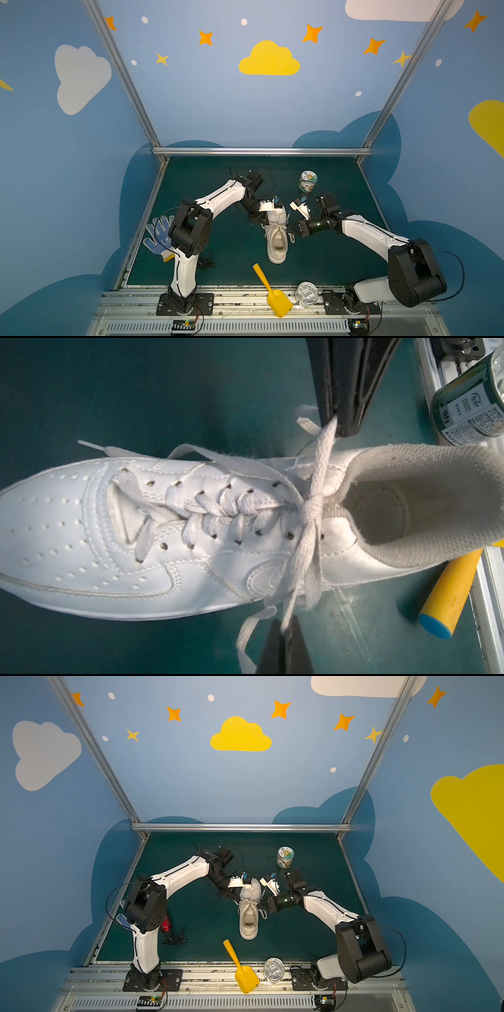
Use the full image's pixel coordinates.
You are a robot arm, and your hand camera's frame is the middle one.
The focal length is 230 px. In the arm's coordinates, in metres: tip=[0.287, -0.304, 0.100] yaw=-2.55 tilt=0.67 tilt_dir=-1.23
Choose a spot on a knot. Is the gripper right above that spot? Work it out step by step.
Knot: at (310, 508)
Spot straight below the gripper: (269, 604)
Gap right in the image ≈ 0.008 m
Gap up in the image ≈ 0.045 m
Image right, in the arm's axes = (cos(yaw), sin(yaw)) = (cos(-2.55), sin(-2.55)) = (-0.830, -0.558)
Image up, in the arm's axes = (-sin(yaw), cos(yaw)) = (0.558, -0.830)
Move = gap right × image right + gap up × image up = 0.008 × (-0.830, -0.558) + 0.045 × (0.558, -0.830) = (0.018, -0.042) m
Goal = tip + move = (0.287, -0.304) + (0.018, -0.042) = (0.305, -0.346) m
Distance to move = √(0.018² + (-0.042)²) = 0.046 m
Lined up (within 0.02 m)? 0.046 ≥ 0.02, so no
